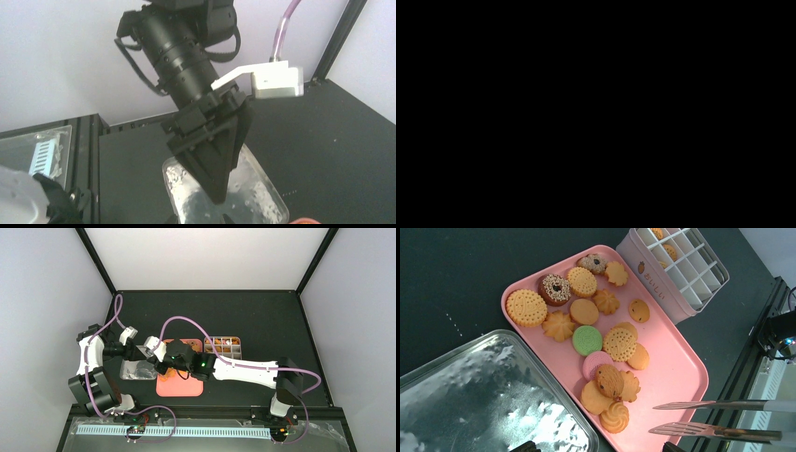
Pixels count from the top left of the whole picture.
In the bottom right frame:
Seen from the camera, the pink tray at <680, 368> lies at a depth of 0.35 metres.
The distance between the lens and the silver foil tray at <471, 396> is 0.20 metres.
A straight line from the white gridded tin at <661, 293> to pixel <406, 315> would be 0.33 metres long.
In camera coordinates, pixel <406, 315> has a depth of 0.20 metres.
Relative to the camera, pixel <729, 282> sits at a depth of 0.52 metres.
From the viewpoint of this photo, the white gridded tin at <661, 293> is 0.34 metres away.
The camera sees pixel <437, 257> at a depth of 0.23 metres.
Of pixel <429, 274> and pixel <647, 318>, the camera is farther from pixel <647, 318>.
